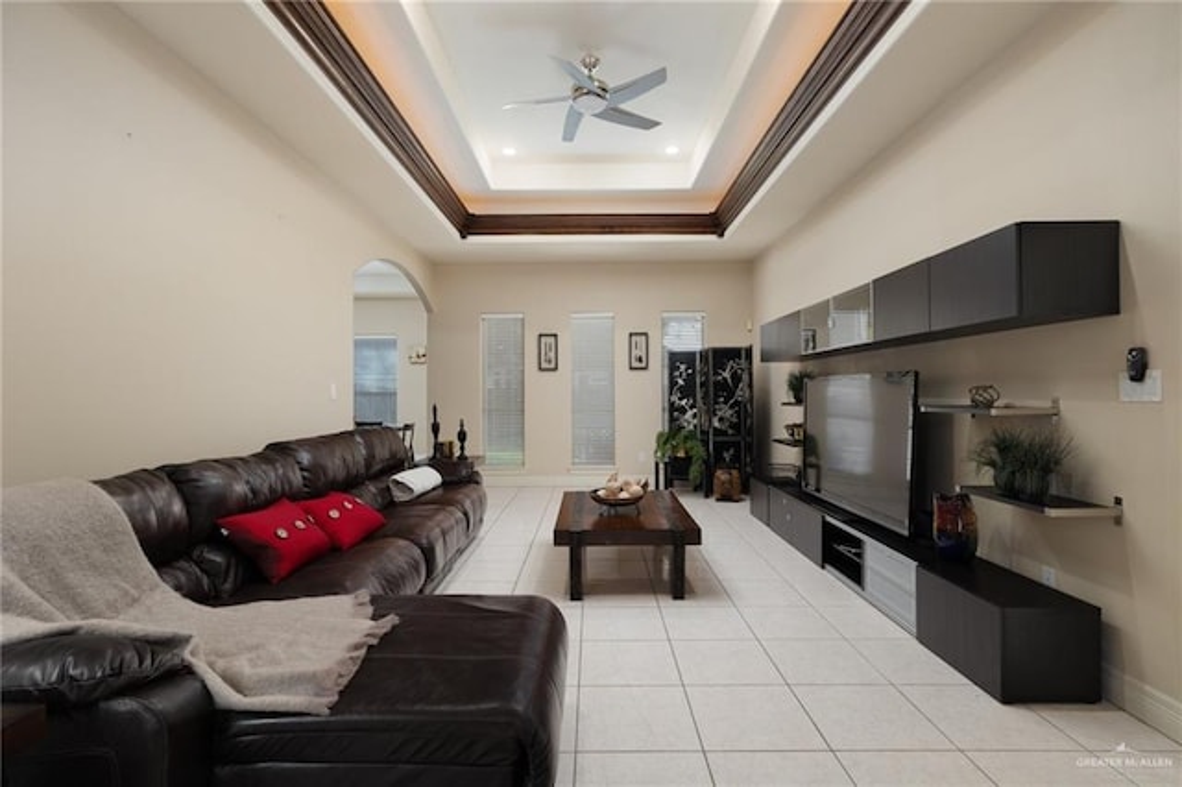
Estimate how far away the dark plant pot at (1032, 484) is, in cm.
222.5
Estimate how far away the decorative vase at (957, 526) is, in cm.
259.9
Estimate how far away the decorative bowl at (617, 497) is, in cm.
354.1
